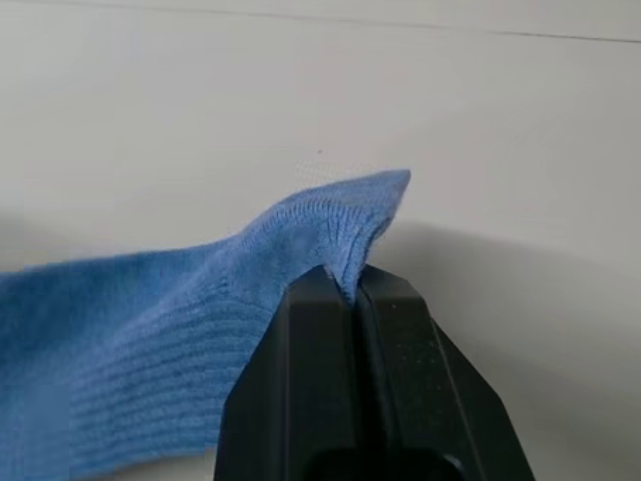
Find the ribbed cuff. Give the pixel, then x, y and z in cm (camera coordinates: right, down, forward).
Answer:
[338,229], at (0.3, -0.2, 9.3)

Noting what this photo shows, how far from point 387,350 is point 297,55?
204 mm

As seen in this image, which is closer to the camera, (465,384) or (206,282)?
(465,384)

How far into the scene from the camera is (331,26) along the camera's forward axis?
250 mm

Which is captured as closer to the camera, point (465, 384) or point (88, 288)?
point (465, 384)

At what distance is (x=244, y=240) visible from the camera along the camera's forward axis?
0.114 m

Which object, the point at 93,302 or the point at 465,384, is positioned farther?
the point at 93,302

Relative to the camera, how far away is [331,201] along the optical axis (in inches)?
3.93

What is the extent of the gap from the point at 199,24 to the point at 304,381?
264mm

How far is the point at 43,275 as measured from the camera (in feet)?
0.520

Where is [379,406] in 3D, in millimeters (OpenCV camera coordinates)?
(6, 19, 63)

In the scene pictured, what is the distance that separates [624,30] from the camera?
202 mm

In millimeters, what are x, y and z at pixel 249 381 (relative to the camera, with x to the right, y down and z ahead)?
(-9, 17, 66)

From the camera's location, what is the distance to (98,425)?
0.144 metres

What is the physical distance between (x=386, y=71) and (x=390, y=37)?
0.021 m

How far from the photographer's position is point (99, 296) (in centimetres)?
15.8

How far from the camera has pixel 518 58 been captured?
0.209m

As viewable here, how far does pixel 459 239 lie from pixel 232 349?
89 millimetres
